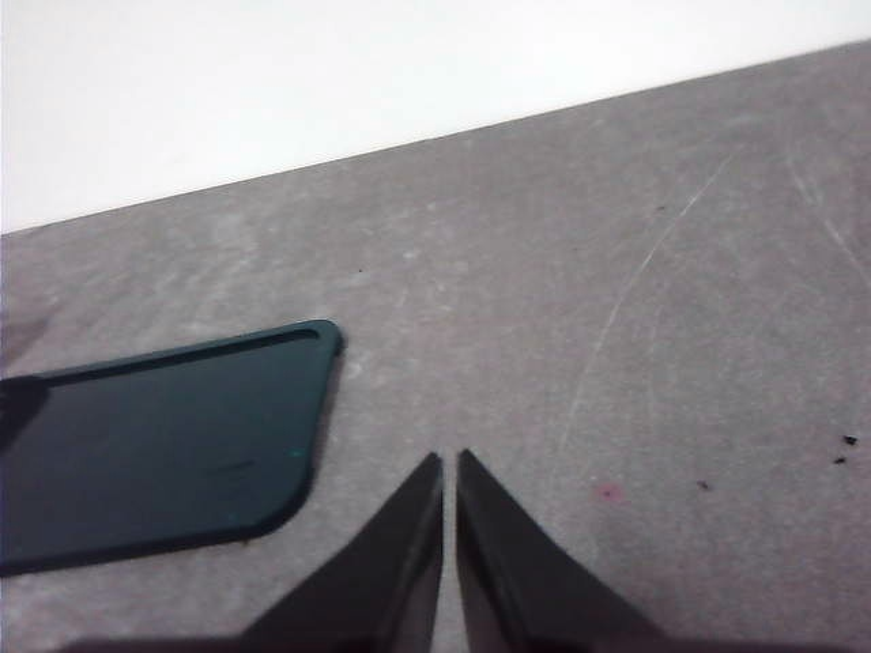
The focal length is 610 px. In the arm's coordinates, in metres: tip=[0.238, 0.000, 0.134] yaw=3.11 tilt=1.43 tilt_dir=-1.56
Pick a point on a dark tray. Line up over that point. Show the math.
Dark tray: at (151, 441)
Spot straight below the gripper: below the picture
Offset right in the picture: about -0.196 m
Offset up in the picture: about 0.171 m
Picture right, in the arm's axes = (cos(yaw), sin(yaw)) = (cos(3.11), sin(3.11)) = (-1.000, 0.032)
Picture up, in the arm's axes = (-sin(yaw), cos(yaw)) = (-0.032, -1.000)
Move = offset right * picture right + offset up * picture up = -0.196 * (-1.000, 0.032) + 0.171 * (-0.032, -1.000) = (0.191, -0.177) m
Target = tip + move = (0.238, 0.000) + (0.191, -0.177) = (0.429, -0.177) m
Distance to move = sqrt(0.191^2 + (-0.177)^2) = 0.260 m
Lined up already (within 0.02 m)? 0.260 >= 0.02, so no
